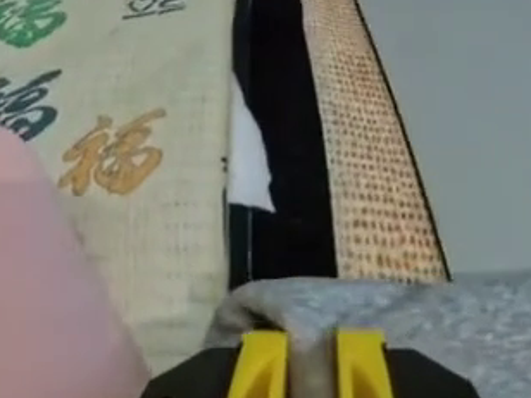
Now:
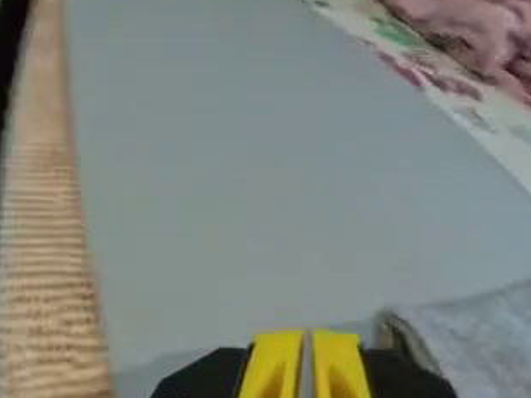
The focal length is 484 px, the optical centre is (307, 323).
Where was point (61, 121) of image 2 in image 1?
[356, 32]
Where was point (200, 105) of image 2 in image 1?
[492, 42]
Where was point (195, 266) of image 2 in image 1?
[523, 220]
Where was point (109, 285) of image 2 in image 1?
[452, 225]
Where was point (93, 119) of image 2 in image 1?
[394, 38]
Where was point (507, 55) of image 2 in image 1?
out of view
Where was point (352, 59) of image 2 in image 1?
out of view
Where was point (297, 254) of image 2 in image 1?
out of view
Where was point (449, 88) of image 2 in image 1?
out of view
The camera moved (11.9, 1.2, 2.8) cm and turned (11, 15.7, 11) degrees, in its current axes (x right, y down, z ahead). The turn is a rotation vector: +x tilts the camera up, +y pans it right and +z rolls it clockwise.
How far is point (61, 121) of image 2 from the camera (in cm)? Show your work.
In image 1: (356, 32)
Lens distortion: too large to triangulate
Depth by eye ≈ 39.7 cm
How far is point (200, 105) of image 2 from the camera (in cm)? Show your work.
In image 1: (492, 42)
Lens distortion: too large to triangulate
Depth by eye ≈ 45.5 cm
